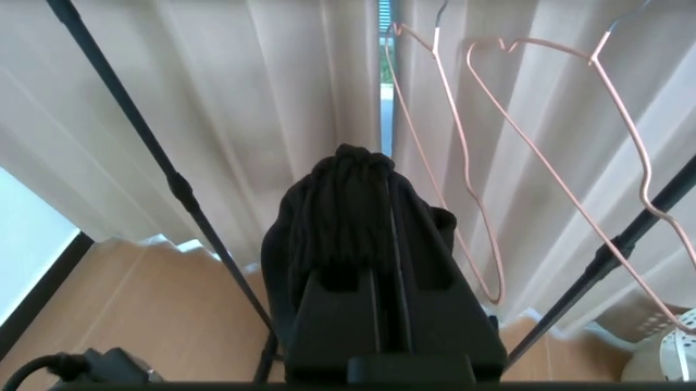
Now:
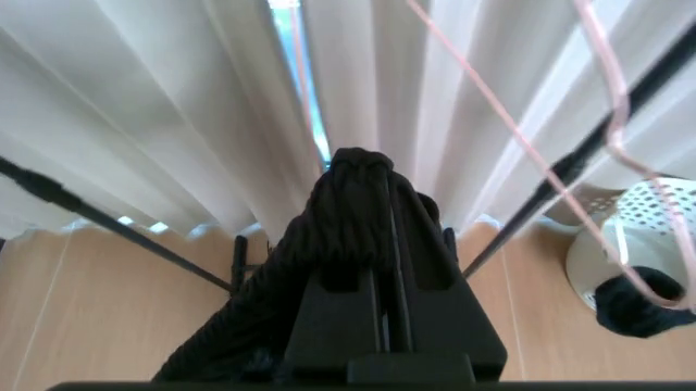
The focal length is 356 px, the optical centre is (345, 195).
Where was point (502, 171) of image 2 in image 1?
[556, 262]
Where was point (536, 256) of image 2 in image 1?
[586, 366]
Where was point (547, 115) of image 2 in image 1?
[604, 215]
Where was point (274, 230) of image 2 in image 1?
hidden
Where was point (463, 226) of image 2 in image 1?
[508, 316]
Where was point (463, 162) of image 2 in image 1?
[518, 246]
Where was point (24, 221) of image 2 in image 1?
[115, 228]
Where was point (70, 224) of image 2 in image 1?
[148, 238]
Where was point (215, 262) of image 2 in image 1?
[263, 301]
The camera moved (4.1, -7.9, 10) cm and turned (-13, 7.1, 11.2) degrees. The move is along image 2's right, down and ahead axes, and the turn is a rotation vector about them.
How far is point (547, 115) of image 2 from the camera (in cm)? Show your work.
Match in image 1: (604, 215)
Lens distortion: small
Without the rotation = (604, 215) rotated by (13, -7.1, -11.2) degrees = (539, 91)
Parallax in y = 91 - 115 = -24 px
Pixels from centre = 91 - 195 = -104 px
Depth = (focal length × move down - pixels from centre × move ahead) / parallax = (356 × (-7.9) - (-104) × 10) / (-24) = (-2812.4 - (-1040)) / (-24) = -1772.4 / (-24) = 73.9 cm
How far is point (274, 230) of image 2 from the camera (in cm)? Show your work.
Match in image 1: hidden, so can't triangulate
Depth ≈ 119.2 cm
